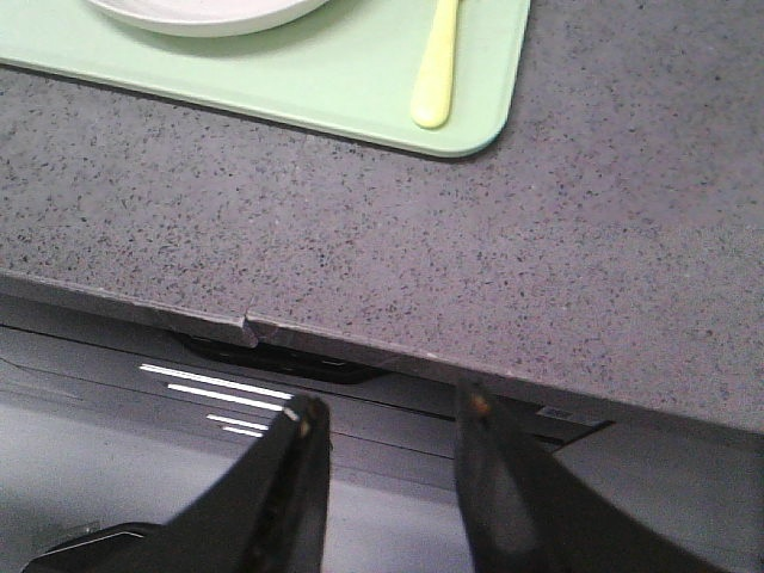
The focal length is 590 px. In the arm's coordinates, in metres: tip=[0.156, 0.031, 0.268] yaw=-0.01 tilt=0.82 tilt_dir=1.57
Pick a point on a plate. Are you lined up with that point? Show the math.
Plate: pixel (199, 18)
Going straight down, the gripper lands at: (397, 552)
Offset right in the image ≈ -0.117 m
Offset up in the image ≈ 0.288 m
Image right, in the arm's axes = (cos(yaw), sin(yaw)) = (cos(-0.01), sin(-0.01)) = (1.000, -0.010)
Image up, in the arm's axes = (-sin(yaw), cos(yaw)) = (0.010, 1.000)
Move = offset right × image right + offset up × image up = -0.117 × (1.000, -0.010) + 0.288 × (0.010, 1.000) = (-0.114, 0.289) m
New position = tip + move = (0.156, 0.031) + (-0.114, 0.289) = (0.042, 0.320) m
Length of the move = √((-0.114)² + 0.289²) = 0.311 m
Lined up (within 0.02 m)? 0.311 ≥ 0.02, so no
